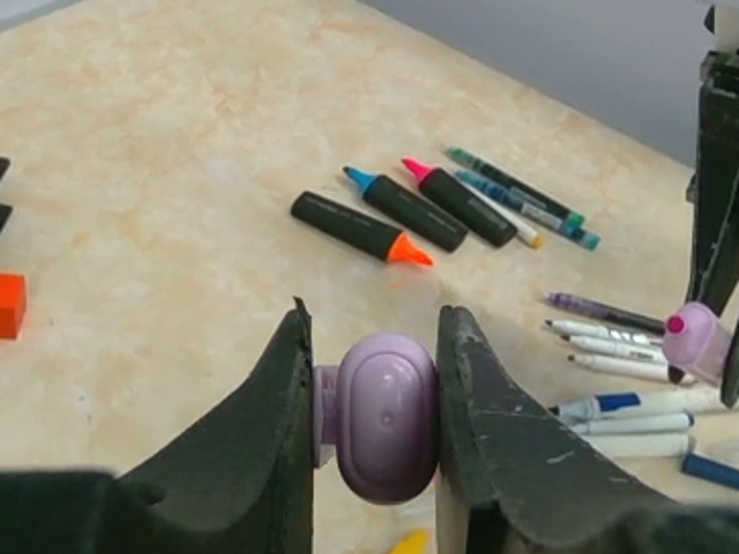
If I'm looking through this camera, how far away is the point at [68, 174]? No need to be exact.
It's 23 inches away.
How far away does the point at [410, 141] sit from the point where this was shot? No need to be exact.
About 27 inches.
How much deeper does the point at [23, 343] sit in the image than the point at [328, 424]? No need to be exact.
Estimated 14 inches.
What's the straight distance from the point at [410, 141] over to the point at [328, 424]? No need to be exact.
It comes to 22 inches.
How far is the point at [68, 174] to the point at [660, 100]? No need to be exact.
Approximately 21 inches.
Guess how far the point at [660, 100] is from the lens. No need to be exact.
It's roughly 31 inches from the lens.
